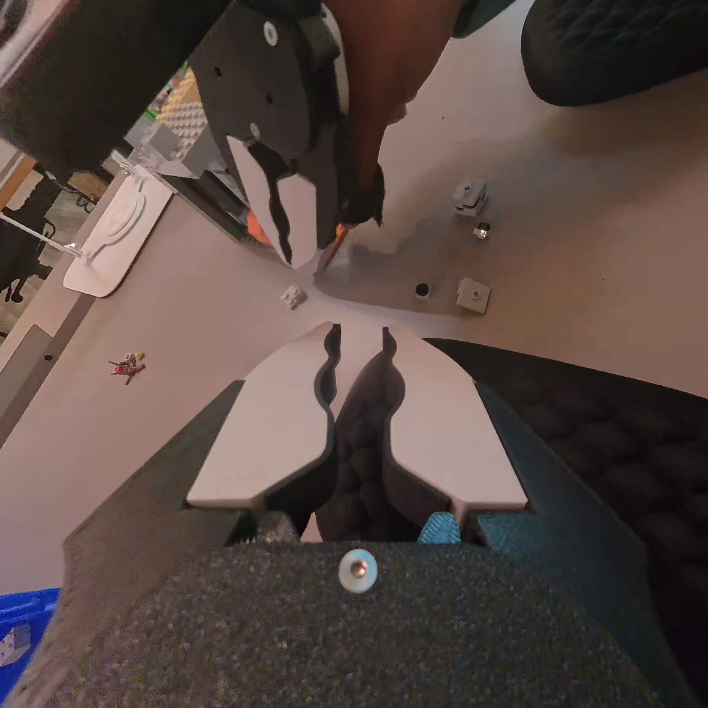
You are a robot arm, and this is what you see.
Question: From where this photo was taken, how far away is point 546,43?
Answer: ~199 millimetres

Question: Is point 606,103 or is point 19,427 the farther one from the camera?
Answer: Point 19,427

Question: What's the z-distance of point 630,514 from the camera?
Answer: ~109 millimetres

